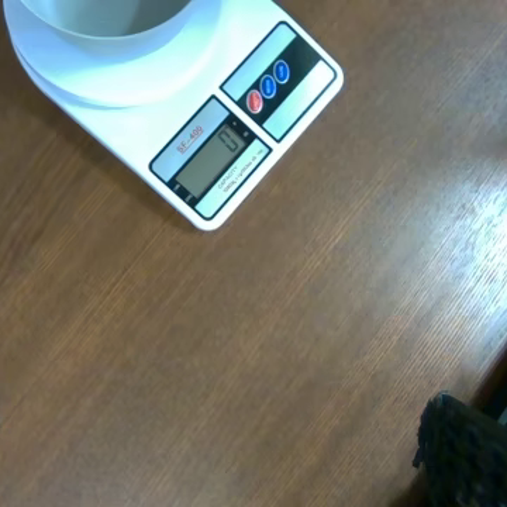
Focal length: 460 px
Prompt: What's the range from the camera to the scale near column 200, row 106?
Response: Depth: 0.307 m.

Prompt: lateral delta fingertips to the scale
Response: Around 0.010 m left.

Prompt: As the gripper's camera sees it, which way, up or down, to aim at the scale?
Response: Move the hand up.

